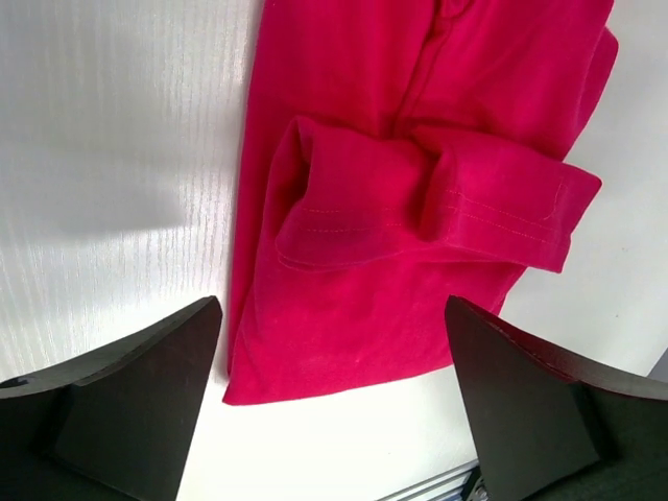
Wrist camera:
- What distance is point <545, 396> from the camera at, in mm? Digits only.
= 80
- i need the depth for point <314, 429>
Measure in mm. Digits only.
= 289
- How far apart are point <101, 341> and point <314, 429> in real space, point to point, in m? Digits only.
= 0.16
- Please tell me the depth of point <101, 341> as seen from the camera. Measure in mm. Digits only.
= 181
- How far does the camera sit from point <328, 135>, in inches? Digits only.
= 6
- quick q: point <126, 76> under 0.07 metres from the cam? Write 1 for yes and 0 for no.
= 0
